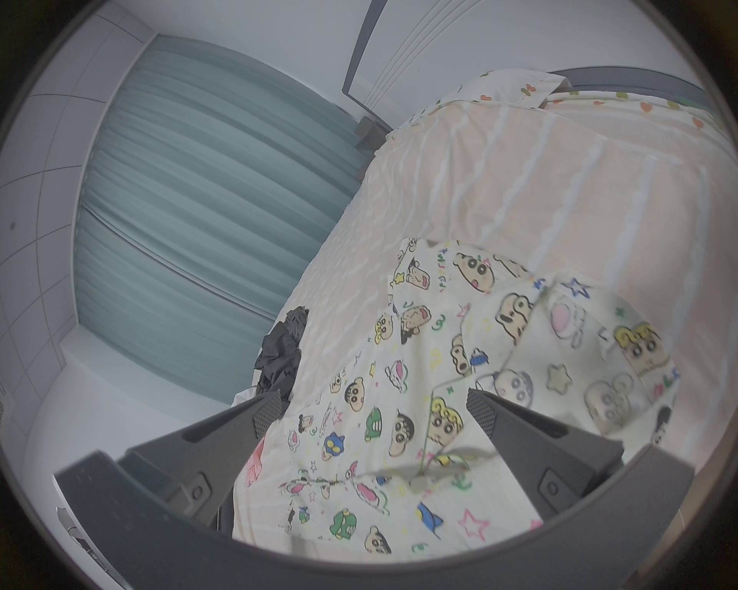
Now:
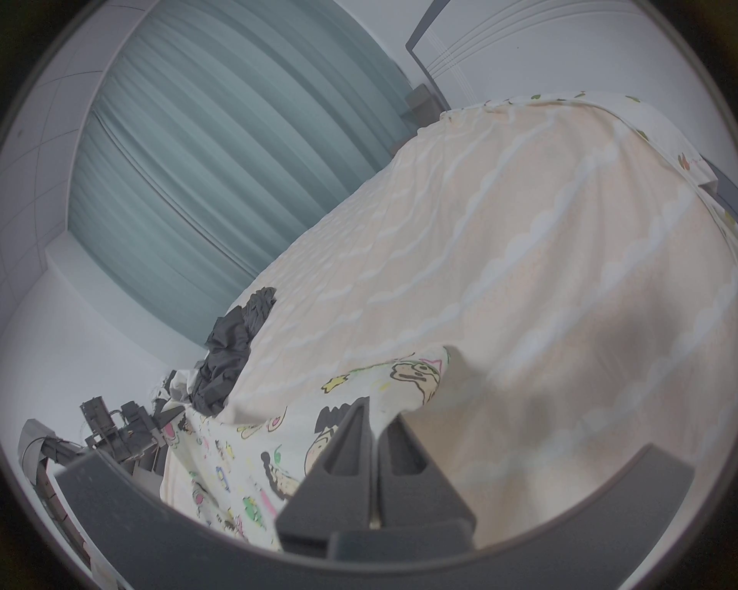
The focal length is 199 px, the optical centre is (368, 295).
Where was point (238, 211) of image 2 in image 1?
[245, 264]
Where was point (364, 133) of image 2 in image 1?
[331, 170]
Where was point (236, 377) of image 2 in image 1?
[295, 371]
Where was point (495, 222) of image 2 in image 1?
[427, 177]
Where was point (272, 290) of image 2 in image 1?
[302, 307]
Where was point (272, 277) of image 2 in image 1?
[298, 299]
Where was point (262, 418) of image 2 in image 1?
[333, 365]
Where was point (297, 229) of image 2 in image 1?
[301, 265]
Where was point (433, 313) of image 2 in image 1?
[418, 232]
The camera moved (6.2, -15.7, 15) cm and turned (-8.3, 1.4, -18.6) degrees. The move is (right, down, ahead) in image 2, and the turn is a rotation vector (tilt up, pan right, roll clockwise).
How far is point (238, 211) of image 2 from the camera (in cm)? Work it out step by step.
In image 1: (245, 264)
Lens distortion: too large to triangulate
Depth by eye ~ 119.3 cm
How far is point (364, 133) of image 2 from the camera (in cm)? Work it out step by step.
In image 1: (331, 170)
Lens distortion: too large to triangulate
Depth by eye ~ 103.2 cm
